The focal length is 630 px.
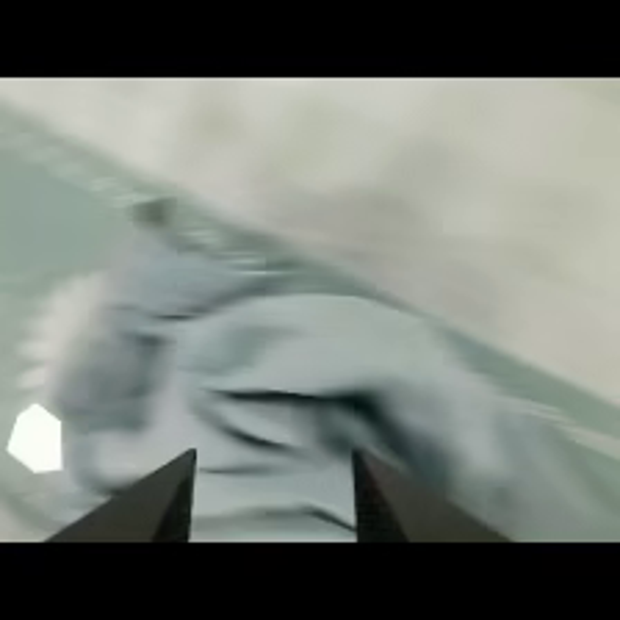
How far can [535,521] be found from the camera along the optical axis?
1.046ft

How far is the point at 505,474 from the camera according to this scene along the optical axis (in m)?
0.326

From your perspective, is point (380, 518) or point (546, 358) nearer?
point (380, 518)

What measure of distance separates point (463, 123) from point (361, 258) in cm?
8.8

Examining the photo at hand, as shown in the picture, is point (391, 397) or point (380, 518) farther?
point (391, 397)

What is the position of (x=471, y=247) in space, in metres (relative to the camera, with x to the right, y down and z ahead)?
(0.106, -0.051, 0.332)

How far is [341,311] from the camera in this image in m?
0.370

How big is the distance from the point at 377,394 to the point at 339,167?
133mm

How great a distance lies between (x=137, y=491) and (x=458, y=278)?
234 mm

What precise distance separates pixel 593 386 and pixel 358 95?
0.200 metres

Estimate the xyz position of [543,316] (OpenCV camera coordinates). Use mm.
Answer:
(137, -14, 316)

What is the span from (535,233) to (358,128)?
115 millimetres

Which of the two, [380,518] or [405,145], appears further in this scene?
[405,145]

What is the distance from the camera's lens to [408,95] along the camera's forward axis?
34.5 cm

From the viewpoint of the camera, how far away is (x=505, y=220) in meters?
0.323

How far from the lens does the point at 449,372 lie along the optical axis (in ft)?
1.113

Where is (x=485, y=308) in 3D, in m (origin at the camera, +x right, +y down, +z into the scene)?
(0.113, -0.019, 0.330)

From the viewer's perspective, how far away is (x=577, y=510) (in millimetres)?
310

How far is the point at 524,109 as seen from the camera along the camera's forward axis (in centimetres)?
31.5

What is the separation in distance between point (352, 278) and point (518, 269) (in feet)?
0.295

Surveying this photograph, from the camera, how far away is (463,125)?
0.330 meters
